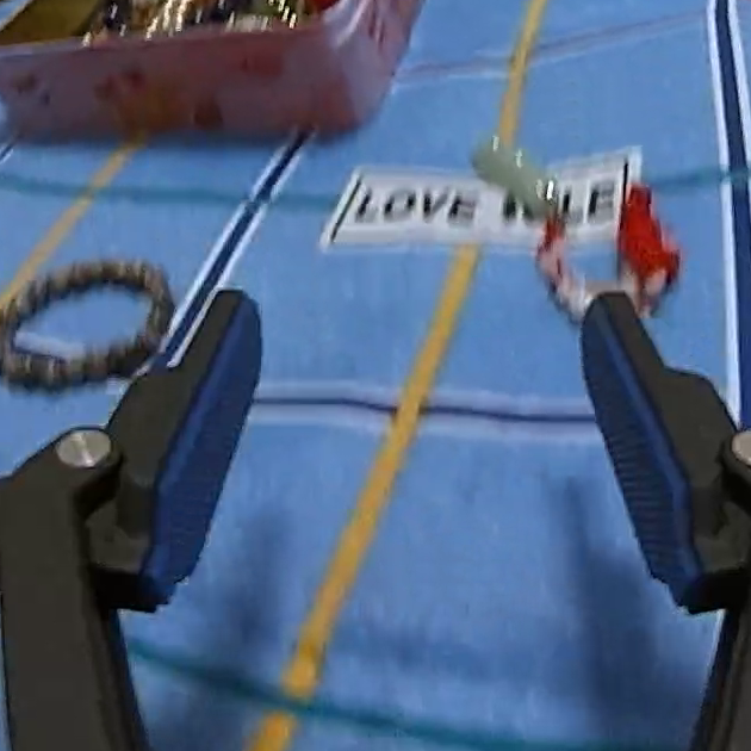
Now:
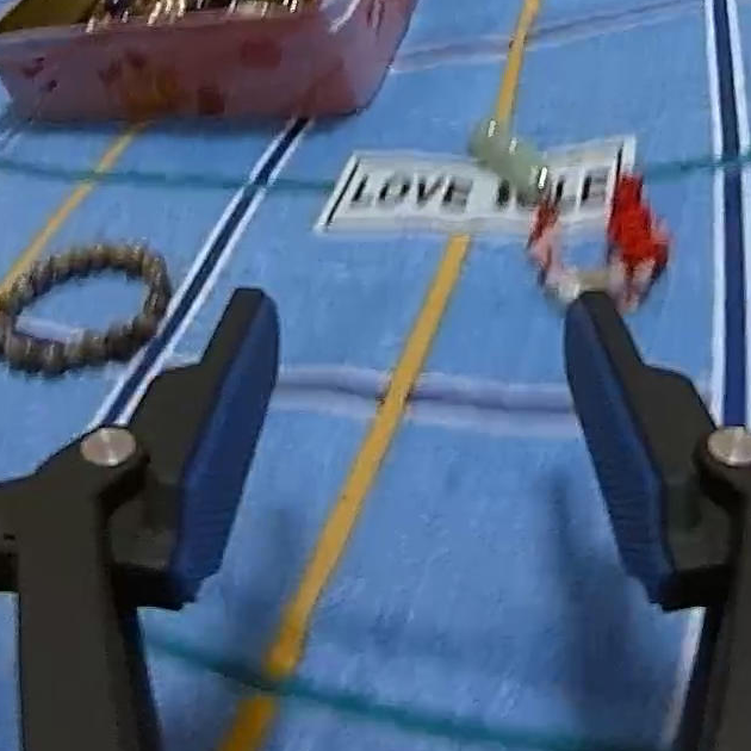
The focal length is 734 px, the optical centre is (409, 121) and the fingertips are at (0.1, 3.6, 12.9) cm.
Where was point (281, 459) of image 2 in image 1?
[293, 474]
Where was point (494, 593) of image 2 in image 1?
[514, 605]
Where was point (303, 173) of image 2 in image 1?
[306, 188]
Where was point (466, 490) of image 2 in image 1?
[483, 502]
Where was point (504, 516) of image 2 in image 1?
[522, 528]
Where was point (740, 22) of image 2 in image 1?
[742, 36]
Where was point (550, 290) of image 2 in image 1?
[561, 301]
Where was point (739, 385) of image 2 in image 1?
out of view
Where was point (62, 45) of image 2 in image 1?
[57, 60]
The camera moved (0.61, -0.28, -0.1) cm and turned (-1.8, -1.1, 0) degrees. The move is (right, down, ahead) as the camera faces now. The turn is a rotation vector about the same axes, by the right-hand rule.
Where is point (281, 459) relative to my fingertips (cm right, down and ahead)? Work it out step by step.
In image 1: (293, 474)
Lens distortion: large, but it mostly cancels out here
Corrected for the turn = (293, 474) rotated by (1.8, 1.1, 0) degrees = (309, 445)
Disparity in x = 309 - 281 = 28 px
Pixels from centre = 309 - 409 = -100 px
Depth = (focal length * move right - pixels from centre * move ahead) / disparity = (734 * 0.61 - (-100) * (-0.1)) / 28 = (447.74 - 10) / 28 = 437.74 / 28 = 15.6 cm
Right of the camera ~ -3.0 cm
Down from the camera ~ 7.9 cm
Offset = (right, down, depth) - fingertips = (-3.0, 7.9, 15.6) - (0.1, 3.6, 12.9) = (-3.1, 4.3, 2.7) cm
Is that point where the fingertips would close? no
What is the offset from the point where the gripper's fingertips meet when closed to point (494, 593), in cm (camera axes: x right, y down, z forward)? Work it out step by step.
In image 1: (514, 605)
Lens distortion: too large to triangulate
Depth ~ 11.8 cm
Right of the camera ~ 1.6 cm
Down from the camera ~ 9.0 cm
Offset = (right, down, depth) - fingertips = (1.6, 9.0, 11.8) - (0.1, 3.6, 12.9) = (1.5, 5.4, -1.1) cm
Is that point where the fingertips would close? no
